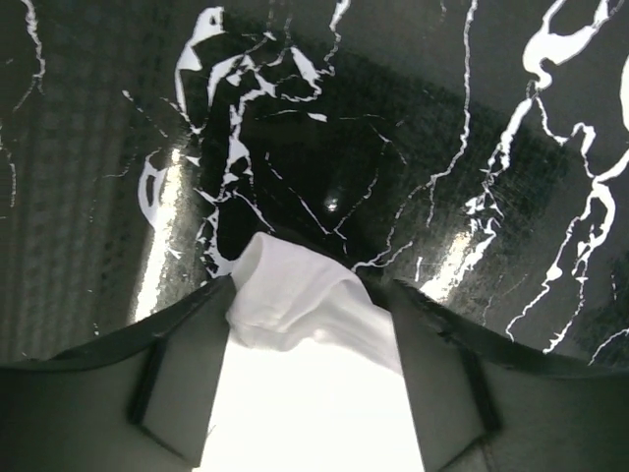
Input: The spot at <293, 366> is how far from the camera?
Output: About 15.5 cm
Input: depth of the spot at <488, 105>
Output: About 13.9 cm
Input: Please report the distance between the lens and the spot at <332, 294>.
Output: About 14.5 cm
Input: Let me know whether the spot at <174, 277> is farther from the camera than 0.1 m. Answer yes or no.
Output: Yes
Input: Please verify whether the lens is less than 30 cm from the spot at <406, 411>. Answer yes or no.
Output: Yes
